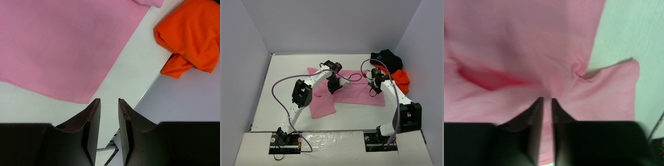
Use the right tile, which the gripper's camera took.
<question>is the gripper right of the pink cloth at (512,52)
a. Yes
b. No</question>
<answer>a. Yes</answer>
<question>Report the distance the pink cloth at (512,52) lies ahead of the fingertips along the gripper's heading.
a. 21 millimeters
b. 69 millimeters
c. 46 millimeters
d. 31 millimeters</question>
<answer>c. 46 millimeters</answer>
